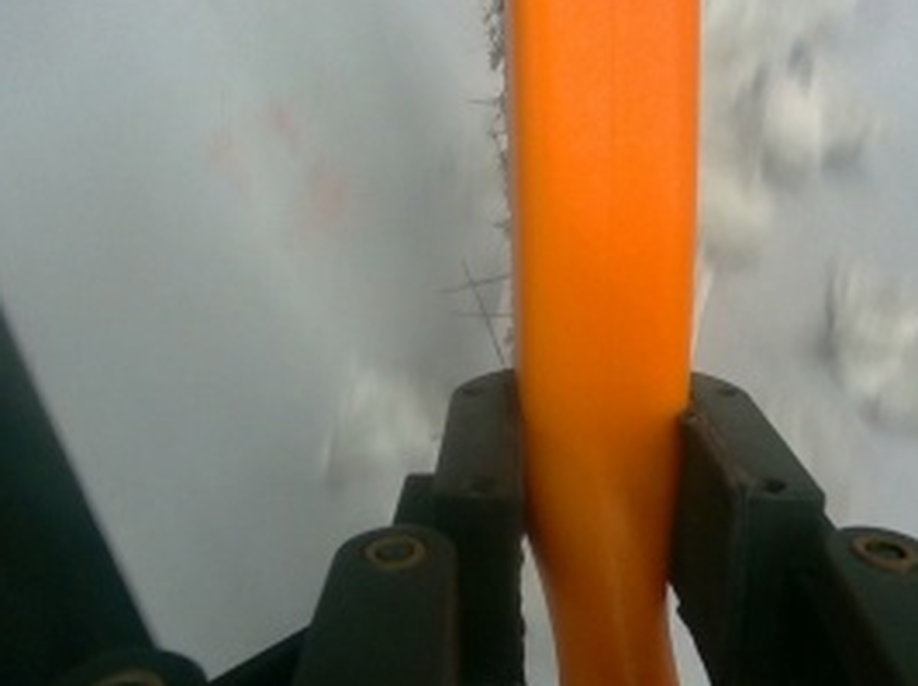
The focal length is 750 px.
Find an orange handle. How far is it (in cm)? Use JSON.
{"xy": [602, 32], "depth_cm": 8.0}
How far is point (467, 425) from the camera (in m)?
0.09
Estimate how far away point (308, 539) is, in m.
0.22
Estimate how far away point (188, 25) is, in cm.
24.9
